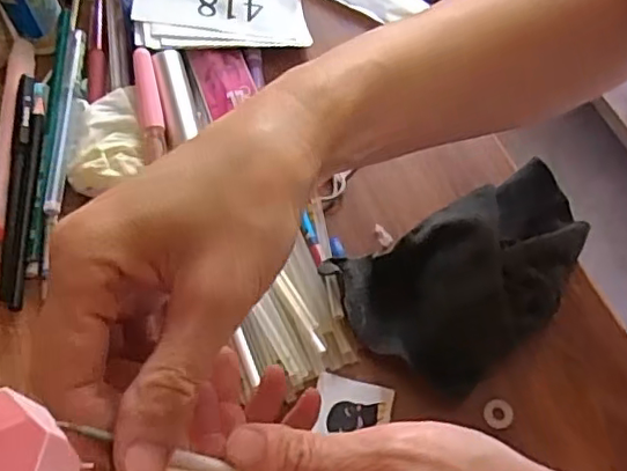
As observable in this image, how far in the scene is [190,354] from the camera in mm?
192

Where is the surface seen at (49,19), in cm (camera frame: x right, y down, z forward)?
(-17.6, -14.4, 43.7)

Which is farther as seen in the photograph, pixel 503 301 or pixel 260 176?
pixel 503 301

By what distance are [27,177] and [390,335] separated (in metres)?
0.232

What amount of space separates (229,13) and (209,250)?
0.292 m

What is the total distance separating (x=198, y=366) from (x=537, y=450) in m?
0.217

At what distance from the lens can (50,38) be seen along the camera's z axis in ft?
1.479

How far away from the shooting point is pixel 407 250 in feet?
1.183

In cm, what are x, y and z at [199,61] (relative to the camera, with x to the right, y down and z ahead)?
(-7.4, -11.3, 43.0)

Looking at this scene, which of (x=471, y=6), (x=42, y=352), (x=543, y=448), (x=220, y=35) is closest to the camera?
(x=42, y=352)

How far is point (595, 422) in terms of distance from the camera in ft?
1.110

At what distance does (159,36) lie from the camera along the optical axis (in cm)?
42.3

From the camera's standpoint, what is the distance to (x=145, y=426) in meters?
0.189

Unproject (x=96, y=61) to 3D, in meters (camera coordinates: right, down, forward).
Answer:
(-0.143, -0.115, 0.435)

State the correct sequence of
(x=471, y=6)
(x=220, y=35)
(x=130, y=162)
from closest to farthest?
(x=471, y=6), (x=130, y=162), (x=220, y=35)

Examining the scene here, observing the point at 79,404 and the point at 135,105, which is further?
the point at 135,105

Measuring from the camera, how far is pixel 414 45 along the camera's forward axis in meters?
0.255

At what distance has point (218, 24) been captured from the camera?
1.432 ft

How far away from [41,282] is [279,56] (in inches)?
8.16

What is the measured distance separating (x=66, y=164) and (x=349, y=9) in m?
0.217

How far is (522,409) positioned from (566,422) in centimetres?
2.2

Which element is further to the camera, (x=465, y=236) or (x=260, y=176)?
(x=465, y=236)

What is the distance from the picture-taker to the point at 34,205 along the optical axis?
38.5 cm
